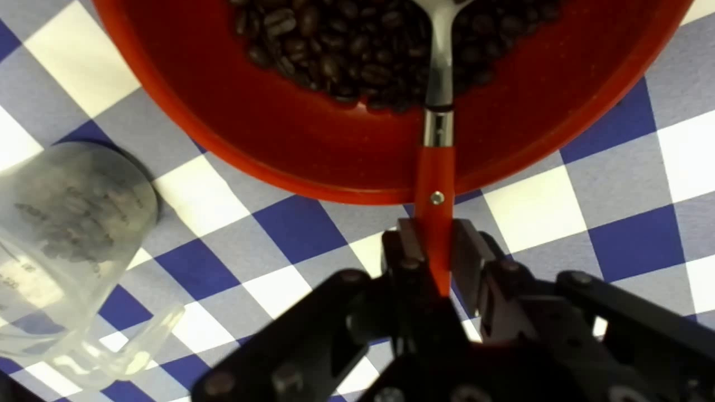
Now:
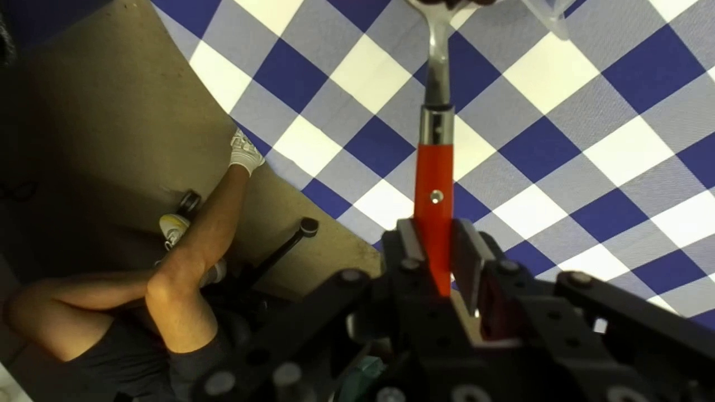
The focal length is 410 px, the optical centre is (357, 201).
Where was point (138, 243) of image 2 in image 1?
out of view
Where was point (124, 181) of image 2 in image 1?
out of view
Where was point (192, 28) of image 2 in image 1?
out of view
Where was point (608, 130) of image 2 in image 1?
hidden
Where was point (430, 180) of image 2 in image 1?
moved
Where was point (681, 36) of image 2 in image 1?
hidden
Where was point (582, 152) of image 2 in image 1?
hidden
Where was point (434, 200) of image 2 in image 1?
moved
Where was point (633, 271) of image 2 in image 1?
out of view
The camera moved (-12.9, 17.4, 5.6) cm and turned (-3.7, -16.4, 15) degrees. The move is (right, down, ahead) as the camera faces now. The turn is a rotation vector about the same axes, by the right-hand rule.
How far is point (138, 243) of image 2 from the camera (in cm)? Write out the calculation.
Match in image 1: out of view, so can't triangulate
Depth ≈ 167.7 cm
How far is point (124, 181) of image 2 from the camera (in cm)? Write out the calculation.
Match in image 1: out of view, so can't triangulate
Depth ≈ 148.9 cm
